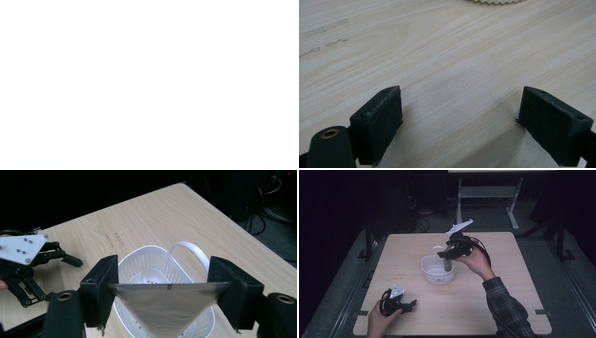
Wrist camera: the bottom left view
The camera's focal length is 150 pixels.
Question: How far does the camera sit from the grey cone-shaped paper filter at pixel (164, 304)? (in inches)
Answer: 3.0 inches

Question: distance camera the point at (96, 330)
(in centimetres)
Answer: 27.8 centimetres

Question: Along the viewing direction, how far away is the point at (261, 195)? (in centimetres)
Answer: 118.8 centimetres

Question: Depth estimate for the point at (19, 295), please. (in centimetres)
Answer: 24.3 centimetres

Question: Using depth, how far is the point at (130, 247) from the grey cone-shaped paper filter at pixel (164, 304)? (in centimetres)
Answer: 31.6 centimetres

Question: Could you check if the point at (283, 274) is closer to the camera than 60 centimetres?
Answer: yes

